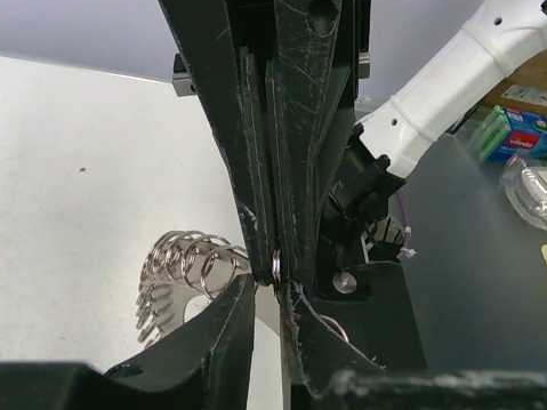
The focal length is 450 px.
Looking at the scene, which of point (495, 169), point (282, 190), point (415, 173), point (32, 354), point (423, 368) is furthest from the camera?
point (495, 169)

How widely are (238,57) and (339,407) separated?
11.3 centimetres

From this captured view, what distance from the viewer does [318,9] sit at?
0.120 metres

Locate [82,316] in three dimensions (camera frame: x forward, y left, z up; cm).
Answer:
(43.4, 18.7, -11.0)

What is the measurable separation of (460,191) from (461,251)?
122mm

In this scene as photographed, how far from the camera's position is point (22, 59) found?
639 millimetres

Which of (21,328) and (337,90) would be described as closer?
(337,90)

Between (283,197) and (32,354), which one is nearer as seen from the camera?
(283,197)

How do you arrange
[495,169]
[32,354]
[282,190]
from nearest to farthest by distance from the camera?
1. [282,190]
2. [32,354]
3. [495,169]

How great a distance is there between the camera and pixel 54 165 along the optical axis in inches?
21.28

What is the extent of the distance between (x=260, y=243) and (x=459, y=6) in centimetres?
68.2

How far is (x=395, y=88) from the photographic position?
78.5cm

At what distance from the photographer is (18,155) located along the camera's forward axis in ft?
1.758

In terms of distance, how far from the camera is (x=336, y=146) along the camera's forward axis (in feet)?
0.515

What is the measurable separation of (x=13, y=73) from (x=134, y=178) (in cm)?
23.9

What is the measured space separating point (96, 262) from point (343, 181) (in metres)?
0.276

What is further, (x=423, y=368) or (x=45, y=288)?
(x=423, y=368)

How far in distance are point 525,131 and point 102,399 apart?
2.626 ft

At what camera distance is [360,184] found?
18.53 inches

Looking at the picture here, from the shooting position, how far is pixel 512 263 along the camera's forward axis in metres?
0.629

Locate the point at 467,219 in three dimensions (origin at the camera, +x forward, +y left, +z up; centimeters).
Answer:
(66.3, -29.0, -2.2)

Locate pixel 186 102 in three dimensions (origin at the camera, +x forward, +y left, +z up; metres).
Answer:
(0.668, 0.126, 0.149)

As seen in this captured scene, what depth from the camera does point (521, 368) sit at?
1.710 ft
